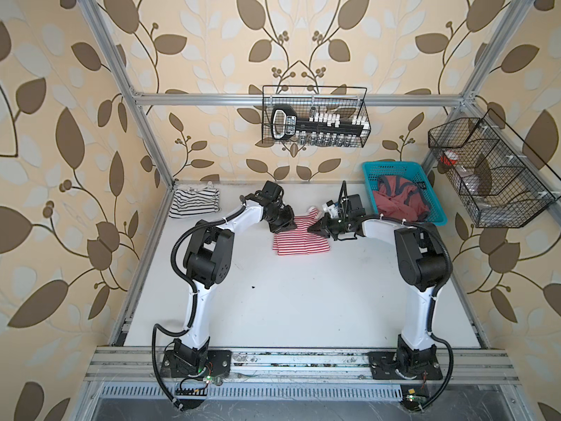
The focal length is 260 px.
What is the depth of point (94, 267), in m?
0.769
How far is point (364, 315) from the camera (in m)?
0.857
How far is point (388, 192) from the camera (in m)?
1.115
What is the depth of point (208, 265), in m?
0.572
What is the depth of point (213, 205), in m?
1.104
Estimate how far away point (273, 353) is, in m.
0.786
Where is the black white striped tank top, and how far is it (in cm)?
(189, 201), 112.2 cm
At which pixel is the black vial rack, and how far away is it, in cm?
(322, 129), 84.9 cm
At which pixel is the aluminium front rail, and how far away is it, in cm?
(105, 364), 76.7 cm
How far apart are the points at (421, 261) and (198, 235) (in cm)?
49.4
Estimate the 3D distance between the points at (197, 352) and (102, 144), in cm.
68.1
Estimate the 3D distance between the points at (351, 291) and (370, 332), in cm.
13.6
